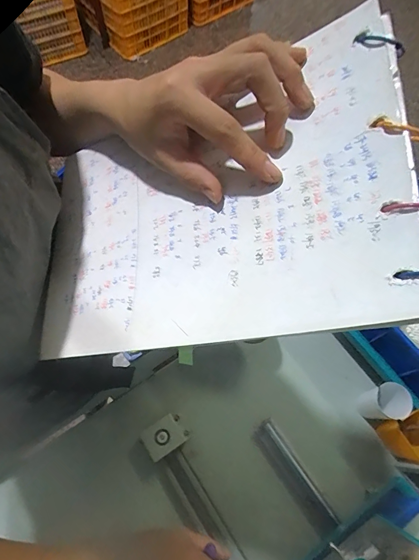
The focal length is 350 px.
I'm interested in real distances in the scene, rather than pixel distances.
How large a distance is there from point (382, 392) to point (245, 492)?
31.5 centimetres

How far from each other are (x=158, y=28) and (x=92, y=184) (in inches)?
70.45

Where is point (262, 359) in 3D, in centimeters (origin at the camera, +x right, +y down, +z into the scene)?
(11.1, 16.9, 72.5)

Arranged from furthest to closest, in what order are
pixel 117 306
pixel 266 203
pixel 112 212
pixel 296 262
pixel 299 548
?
pixel 299 548
pixel 112 212
pixel 117 306
pixel 266 203
pixel 296 262

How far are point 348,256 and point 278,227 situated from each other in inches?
1.86

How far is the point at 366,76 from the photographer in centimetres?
20.7

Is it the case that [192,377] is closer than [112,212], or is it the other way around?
[112,212]

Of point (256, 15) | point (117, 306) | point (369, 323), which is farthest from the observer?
point (256, 15)

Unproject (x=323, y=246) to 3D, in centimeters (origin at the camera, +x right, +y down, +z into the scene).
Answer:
(6.5, -1.9, 20.0)

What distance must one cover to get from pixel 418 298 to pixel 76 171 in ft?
1.046

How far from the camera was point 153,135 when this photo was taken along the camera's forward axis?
0.248m

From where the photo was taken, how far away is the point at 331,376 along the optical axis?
709 millimetres

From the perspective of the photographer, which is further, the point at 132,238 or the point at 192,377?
the point at 192,377

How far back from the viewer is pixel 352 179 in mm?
199

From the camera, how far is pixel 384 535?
0.340m

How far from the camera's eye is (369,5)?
22.3cm

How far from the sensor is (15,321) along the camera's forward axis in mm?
255

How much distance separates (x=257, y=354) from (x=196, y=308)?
0.524 meters

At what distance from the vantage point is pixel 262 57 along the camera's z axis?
20.9cm

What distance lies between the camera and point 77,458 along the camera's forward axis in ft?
2.091

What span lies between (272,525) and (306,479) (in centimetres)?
10.2

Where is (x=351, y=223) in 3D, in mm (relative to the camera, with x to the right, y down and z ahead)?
(77, -30, 193)

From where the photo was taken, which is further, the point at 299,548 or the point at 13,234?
the point at 299,548
